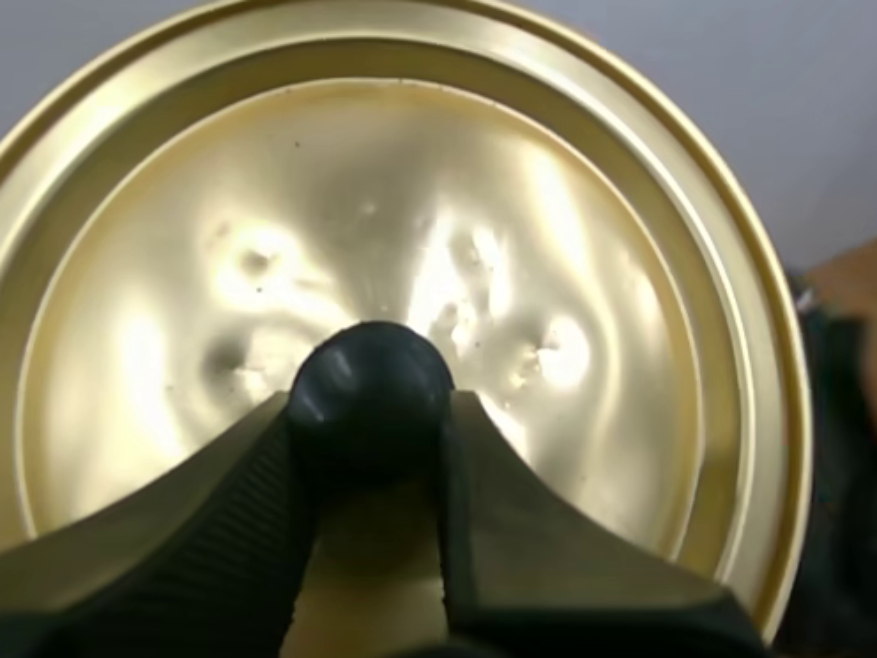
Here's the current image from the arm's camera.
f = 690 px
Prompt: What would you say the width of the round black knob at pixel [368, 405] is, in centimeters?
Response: It's about 2.7 cm across.

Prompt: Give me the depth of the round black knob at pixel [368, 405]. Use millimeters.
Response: I'd say 110 mm.

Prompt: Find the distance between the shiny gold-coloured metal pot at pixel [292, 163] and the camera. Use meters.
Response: 0.145 m or so.

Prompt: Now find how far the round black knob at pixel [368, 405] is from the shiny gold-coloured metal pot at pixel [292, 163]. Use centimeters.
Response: They're about 5.9 cm apart.

